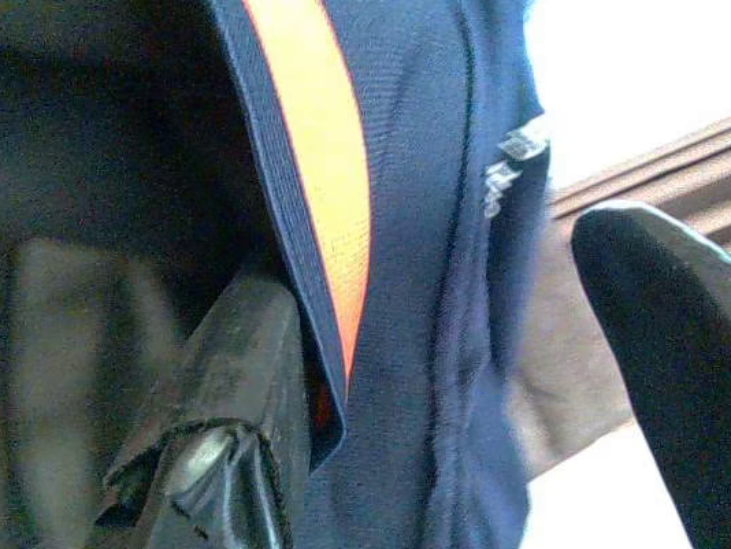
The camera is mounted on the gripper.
The orange-edged hem seen at 310,166 — depth?
[A] 8 cm
[B] 12 cm
[C] 6 cm
[D] 17 cm
Answer: [A] 8 cm
Of the two, the point at 668,362 and the point at 401,234, which is closest to the camera?
[A] the point at 668,362
[B] the point at 401,234
Answer: [A] the point at 668,362
Hey, which is nearer the camera, the point at 167,389 or the point at 472,123?
[A] the point at 472,123
[B] the point at 167,389
Answer: [B] the point at 167,389
Find the distance between the point at 154,418 and the camera.
[A] 6 cm
[B] 11 cm
Answer: [A] 6 cm
Is the point at 397,82 nearer the camera than the point at 223,401 is?
[A] Yes
[B] No
Answer: [B] No
How far are the point at 472,123 and the orange-edged hem seen at 310,166 from each other?
[A] 6 cm
[B] 11 cm
Answer: [A] 6 cm
Estimate the distance that separates the point at 167,389 and the point at 397,82.
[A] 39 cm
[B] 7 cm
[C] 13 cm
[D] 23 cm
Answer: [B] 7 cm
